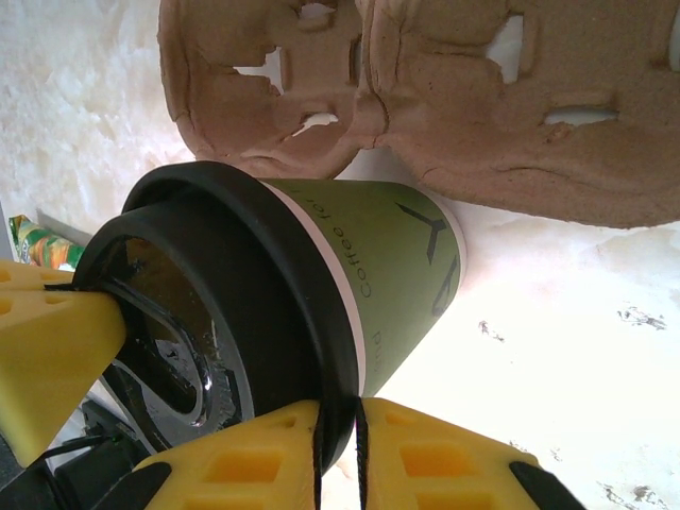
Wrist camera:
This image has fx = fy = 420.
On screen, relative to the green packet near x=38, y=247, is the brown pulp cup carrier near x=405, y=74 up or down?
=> Up.
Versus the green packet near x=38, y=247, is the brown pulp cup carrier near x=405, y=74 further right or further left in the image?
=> Right.
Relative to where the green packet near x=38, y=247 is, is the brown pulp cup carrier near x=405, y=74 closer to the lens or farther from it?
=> Closer.
